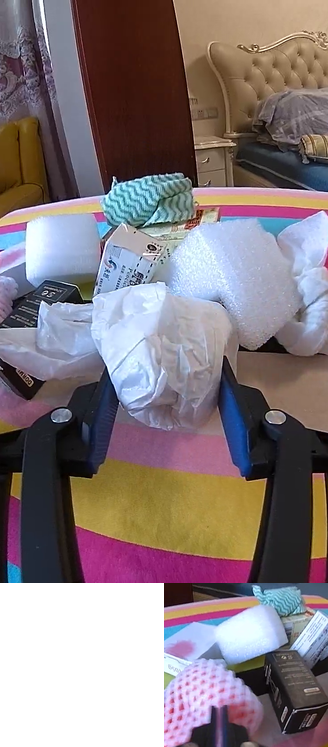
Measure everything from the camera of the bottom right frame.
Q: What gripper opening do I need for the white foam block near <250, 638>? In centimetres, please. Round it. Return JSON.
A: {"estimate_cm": 5}
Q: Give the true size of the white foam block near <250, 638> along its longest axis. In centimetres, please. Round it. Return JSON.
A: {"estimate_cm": 8}
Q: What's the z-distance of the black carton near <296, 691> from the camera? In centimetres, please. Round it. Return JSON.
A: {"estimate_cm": 15}
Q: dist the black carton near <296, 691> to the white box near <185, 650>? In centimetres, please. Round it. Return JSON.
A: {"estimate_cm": 13}
